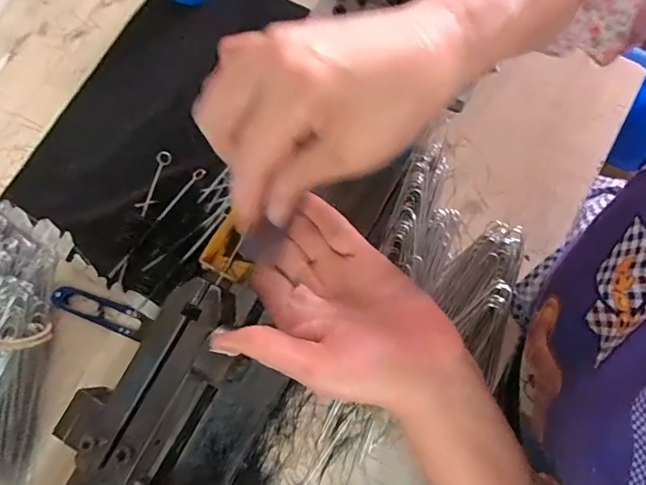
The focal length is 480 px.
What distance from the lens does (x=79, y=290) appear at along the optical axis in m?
0.457

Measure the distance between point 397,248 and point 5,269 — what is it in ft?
1.128

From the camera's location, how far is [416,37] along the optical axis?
0.209 m

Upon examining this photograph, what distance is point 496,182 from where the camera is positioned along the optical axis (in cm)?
44.2

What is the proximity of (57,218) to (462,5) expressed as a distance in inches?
15.87

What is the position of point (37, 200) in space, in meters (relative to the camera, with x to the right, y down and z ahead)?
(-0.261, -0.038, 0.477)

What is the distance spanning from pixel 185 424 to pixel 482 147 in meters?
0.350

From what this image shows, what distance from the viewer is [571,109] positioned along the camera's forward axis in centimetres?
43.0

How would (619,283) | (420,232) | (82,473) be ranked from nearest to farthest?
(619,283)
(82,473)
(420,232)

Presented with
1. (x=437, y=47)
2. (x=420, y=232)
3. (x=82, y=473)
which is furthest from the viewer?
(x=420, y=232)

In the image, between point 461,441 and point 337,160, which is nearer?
point 337,160

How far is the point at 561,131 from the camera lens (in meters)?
0.433

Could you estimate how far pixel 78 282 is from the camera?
45.8 cm

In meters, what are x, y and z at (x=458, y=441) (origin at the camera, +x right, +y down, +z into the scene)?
(0.076, 0.110, 0.257)

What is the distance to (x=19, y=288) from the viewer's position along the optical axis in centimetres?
44.1

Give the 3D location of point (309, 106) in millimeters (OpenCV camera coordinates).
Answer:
(-4, -55, 199)

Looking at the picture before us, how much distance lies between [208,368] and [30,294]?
250mm

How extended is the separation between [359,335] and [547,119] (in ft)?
1.006

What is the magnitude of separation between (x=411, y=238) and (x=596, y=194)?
20.0 cm

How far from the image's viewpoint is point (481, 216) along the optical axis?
0.438 m

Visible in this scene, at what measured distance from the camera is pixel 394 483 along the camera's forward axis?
15.71 inches

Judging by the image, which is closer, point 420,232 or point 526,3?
point 526,3

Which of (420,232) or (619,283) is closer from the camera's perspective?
(619,283)
